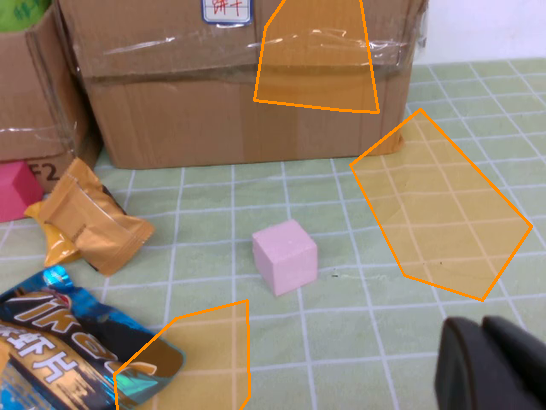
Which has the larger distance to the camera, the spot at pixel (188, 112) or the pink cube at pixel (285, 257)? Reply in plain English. I think the spot at pixel (188, 112).
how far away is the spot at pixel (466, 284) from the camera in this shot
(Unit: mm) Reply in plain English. Close to 387 mm.
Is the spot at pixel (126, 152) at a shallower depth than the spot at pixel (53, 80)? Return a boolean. False
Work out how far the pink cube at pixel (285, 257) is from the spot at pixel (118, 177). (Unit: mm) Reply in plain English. roughly 221 mm
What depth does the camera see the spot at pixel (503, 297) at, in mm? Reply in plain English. I'd estimate 377 mm.
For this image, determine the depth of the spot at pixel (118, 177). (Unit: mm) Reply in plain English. I'd estimate 503 mm.
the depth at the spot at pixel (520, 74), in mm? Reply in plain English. Somewhere near 634 mm.
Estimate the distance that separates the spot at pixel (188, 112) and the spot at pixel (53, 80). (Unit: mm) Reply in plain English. About 112 mm.
